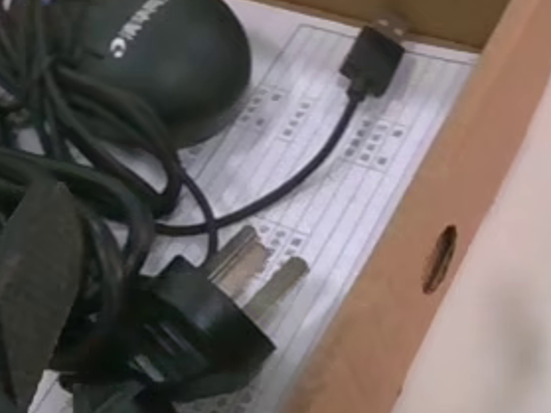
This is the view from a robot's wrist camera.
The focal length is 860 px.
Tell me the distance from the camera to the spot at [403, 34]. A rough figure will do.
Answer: 10 inches
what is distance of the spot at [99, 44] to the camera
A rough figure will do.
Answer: 10 inches
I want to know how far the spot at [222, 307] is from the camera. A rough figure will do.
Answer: 8 inches
